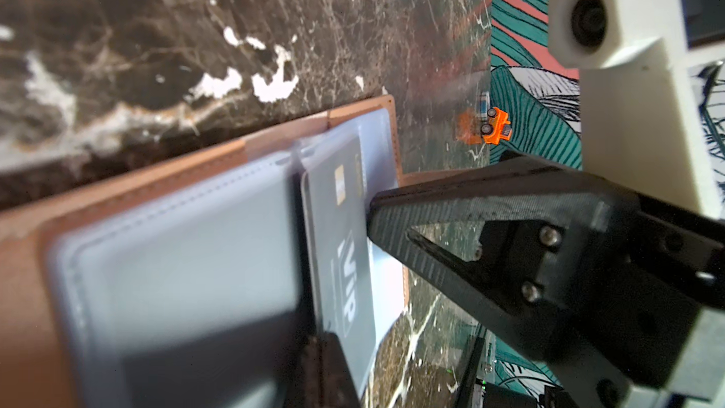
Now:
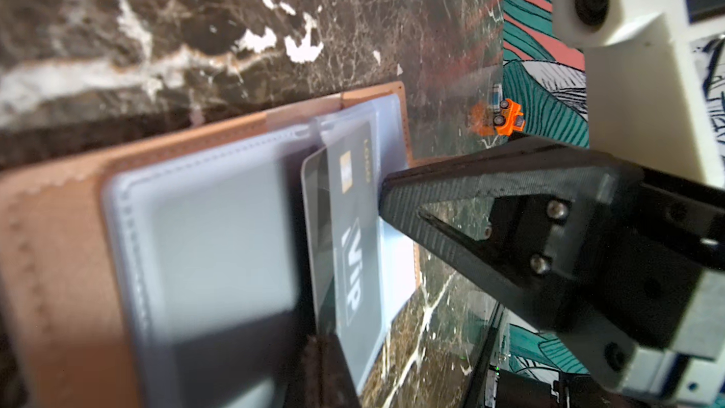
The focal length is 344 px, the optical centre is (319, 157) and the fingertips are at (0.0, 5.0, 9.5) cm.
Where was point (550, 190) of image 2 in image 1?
[544, 216]
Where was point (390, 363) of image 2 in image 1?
[373, 405]
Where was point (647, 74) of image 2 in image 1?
[644, 99]
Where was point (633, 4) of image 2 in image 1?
[631, 28]
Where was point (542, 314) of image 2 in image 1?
[533, 344]
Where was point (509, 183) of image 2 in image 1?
[501, 207]
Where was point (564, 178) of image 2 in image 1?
[558, 204]
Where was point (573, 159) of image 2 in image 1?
[568, 184]
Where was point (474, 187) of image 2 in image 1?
[466, 210]
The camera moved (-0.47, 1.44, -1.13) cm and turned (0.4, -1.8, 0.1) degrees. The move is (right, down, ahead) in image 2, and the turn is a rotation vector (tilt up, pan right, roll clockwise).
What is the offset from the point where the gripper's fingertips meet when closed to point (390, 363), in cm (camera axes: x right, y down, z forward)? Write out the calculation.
Match in image 1: (373, 405)
Lens distortion: small
Corrected for the turn = (373, 405) rotated by (-0.4, 1.8, -0.1) degrees = (385, 410)
Parallax in y = 410 − 363 = 47 px
Pixels from centre = 410 − 157 = 253 px
Depth = (focal length × move down − pixels from centre × move ahead) / parallax = (344 × 1.44 − 253 × (-1.13)) / 47 = (495.36 − (-285.89)) / 47 = 781.25 / 47 = 16.6 cm
Right of the camera ≈ 3.4 cm
Down from the camera ≈ 9.3 cm
Offset = (right, down, depth) − fingertips = (3.4, 9.3, 16.6) − (0.0, 5.0, 9.5) = (3.4, 4.3, 7.1) cm
If I closed now, would that point be between the fingertips? no
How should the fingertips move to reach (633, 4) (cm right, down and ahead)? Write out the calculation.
Match in image 1: (631, 28)
Lens distortion: small, but non-square pixels can throw off triangulation
Depth by eye ≈ 11.3 cm
Right of the camera ≈ 10.4 cm
Down from the camera ≈ -4.7 cm
Offset = (right, down, depth) − fingertips = (10.4, -4.7, 11.3) − (0.0, 5.0, 9.5) = (10.4, -9.7, 1.8) cm
If I closed now, would that point be between the fingertips? no
